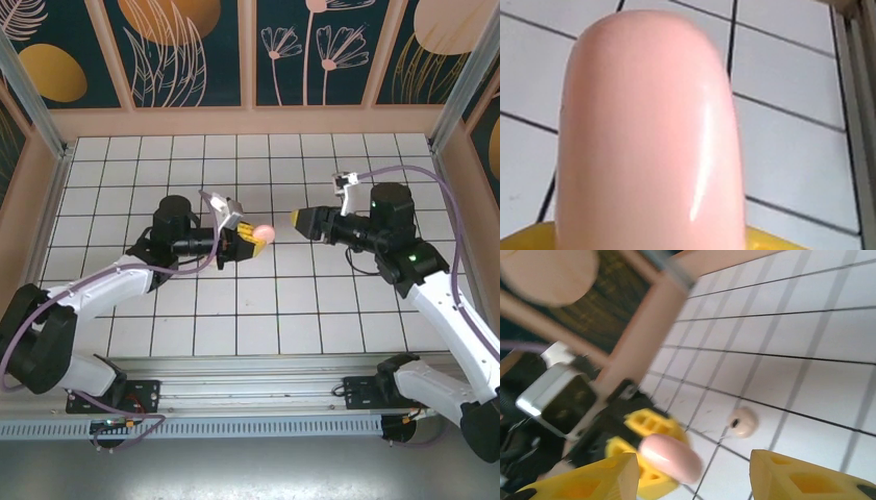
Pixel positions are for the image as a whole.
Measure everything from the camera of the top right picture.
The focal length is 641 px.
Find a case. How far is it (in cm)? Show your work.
Location: (647, 189)
Edge pixels: (558, 192), (743, 192)
Size in the image = 743 - 558 = 185 px
Real size: about 1.9 cm
Distance = focal length * real size / size in the image = 641 * 1.9 / 185 = 6.6 cm
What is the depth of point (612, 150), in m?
0.064
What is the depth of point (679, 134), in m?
0.064
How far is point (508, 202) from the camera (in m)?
0.362
